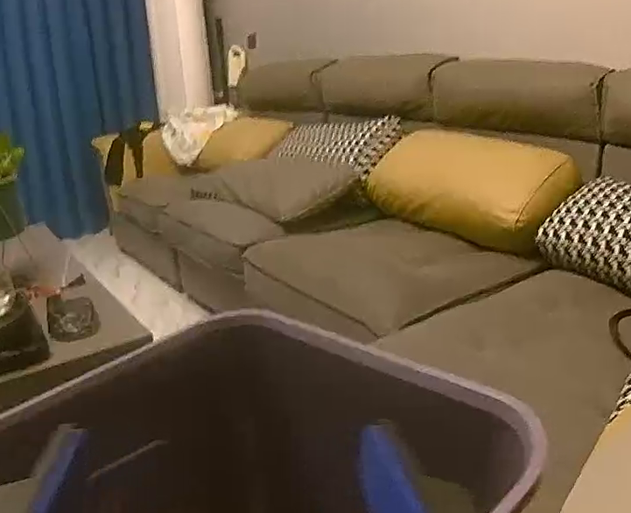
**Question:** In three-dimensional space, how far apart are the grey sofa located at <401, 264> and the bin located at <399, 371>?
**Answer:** The grey sofa located at <401, 264> and the bin located at <399, 371> sit about 110.0 cm from each other.

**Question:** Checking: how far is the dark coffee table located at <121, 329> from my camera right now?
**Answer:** The dark coffee table located at <121, 329> is at a depth of 100.6 cm.

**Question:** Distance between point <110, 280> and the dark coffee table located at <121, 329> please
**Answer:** Measured in 3D, the distance from point <110, 280> to the dark coffee table located at <121, 329> is 152.1 cm.

